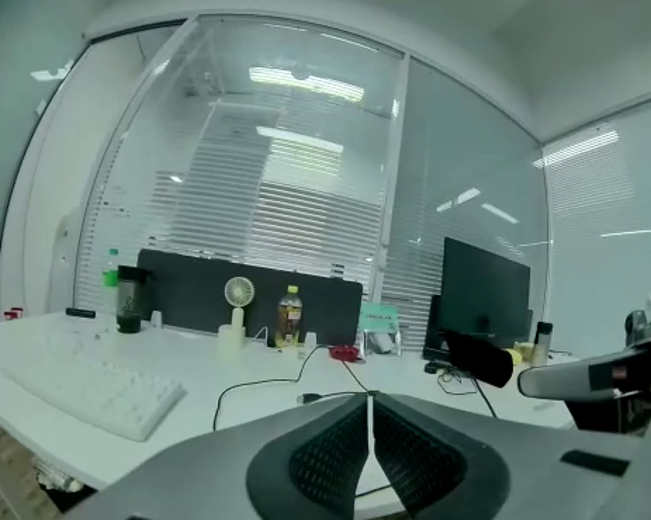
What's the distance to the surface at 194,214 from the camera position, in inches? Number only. 30.4
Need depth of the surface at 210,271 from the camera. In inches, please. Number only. 26.7
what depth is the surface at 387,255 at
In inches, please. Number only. 31.3
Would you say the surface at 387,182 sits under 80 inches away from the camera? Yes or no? yes
